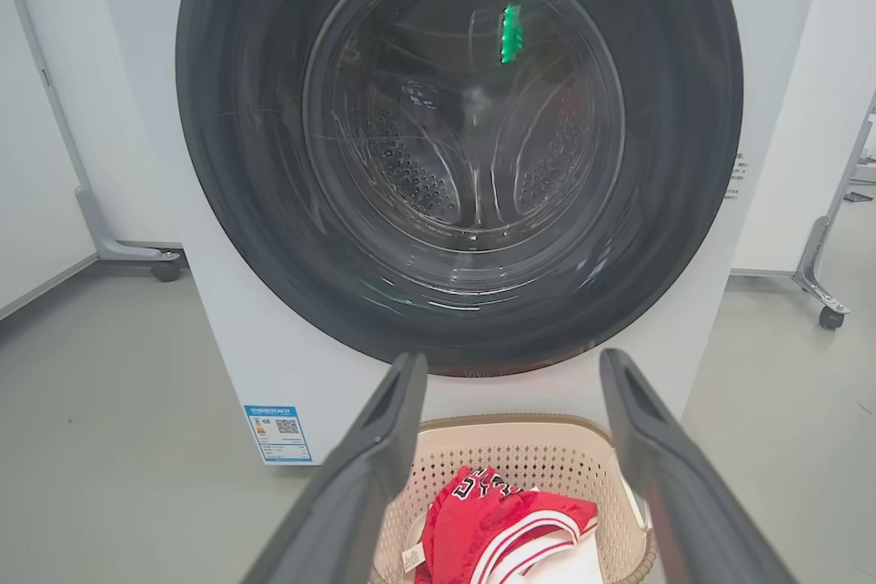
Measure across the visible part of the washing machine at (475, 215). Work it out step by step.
True size ≈ 49.7 cm
Opposite edges: (173, 215), (744, 215)
Size in the image = 744 - 173 = 571 px
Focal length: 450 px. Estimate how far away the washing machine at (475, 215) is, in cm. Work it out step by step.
Distance = focal length · true size / size in the image = 450 · 49.7 / 571 = 39.2 cm
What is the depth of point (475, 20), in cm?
36.3
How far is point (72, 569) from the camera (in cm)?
44.5
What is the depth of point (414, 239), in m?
0.442
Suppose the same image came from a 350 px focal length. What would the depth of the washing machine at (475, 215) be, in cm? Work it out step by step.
Distance = focal length · true size / size in the image = 350 · 49.7 / 571 = 30.5 cm
